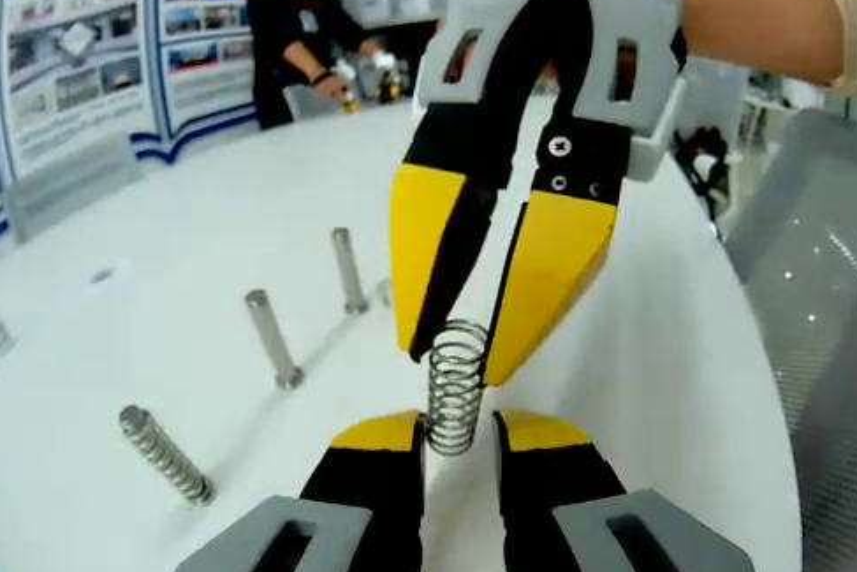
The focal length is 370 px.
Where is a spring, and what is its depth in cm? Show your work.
Position in the image: (454, 402)
Opposite edges: (429, 385), (482, 389)
Apparent size = √((482 - 429)² + (389 - 385)²) = 53 px
Actual size ≈ 1.4 cm
Distance = focal length · actual size / apparent size = 370 · 1.4 / 53 = 9.8 cm
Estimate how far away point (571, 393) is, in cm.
16.7
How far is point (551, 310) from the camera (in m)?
0.076
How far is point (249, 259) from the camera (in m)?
0.310
